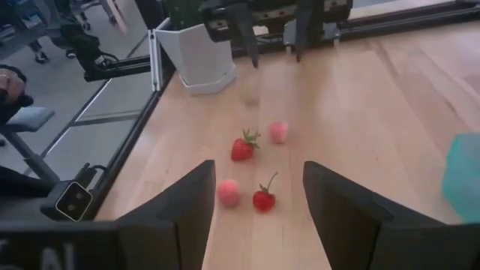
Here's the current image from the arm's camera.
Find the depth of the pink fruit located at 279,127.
approx. 37.0 cm
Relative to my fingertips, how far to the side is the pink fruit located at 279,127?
4.9 cm to the right
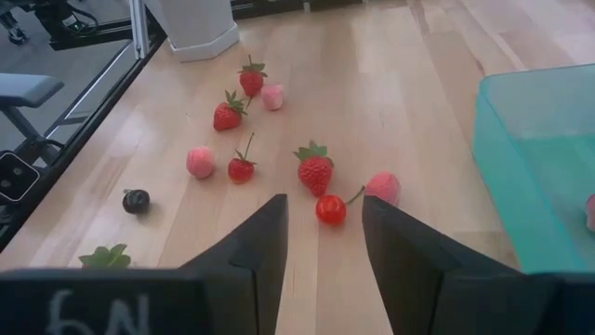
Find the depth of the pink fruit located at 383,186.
approx. 24.6 cm
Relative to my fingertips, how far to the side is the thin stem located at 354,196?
4.1 cm to the right
